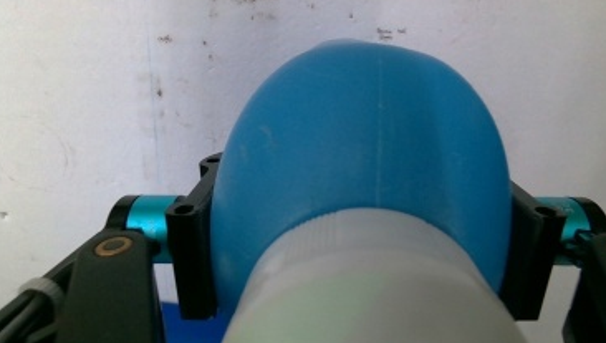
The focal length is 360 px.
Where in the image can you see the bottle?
(363, 135)

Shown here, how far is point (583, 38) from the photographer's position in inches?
7.47

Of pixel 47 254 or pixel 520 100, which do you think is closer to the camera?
pixel 520 100

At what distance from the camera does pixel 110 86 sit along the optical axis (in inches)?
8.69

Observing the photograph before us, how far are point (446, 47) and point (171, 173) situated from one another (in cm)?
18.4

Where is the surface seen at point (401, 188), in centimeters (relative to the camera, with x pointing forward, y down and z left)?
(6.7, 0.3, -1.9)

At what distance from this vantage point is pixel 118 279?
0.063 m

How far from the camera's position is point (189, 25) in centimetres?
20.5

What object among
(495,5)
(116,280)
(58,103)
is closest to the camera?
(116,280)

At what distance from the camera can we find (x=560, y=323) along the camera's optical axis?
24.7 cm

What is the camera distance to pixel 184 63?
8.37 inches

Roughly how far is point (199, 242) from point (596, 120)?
23.5 centimetres

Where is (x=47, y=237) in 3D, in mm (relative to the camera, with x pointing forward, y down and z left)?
(260, 47, 181)

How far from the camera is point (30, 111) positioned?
0.231 meters

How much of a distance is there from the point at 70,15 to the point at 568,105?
29.3cm

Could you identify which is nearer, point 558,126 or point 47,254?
point 558,126

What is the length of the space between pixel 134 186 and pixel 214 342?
0.114 m

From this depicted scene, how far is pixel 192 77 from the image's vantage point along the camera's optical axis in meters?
0.215
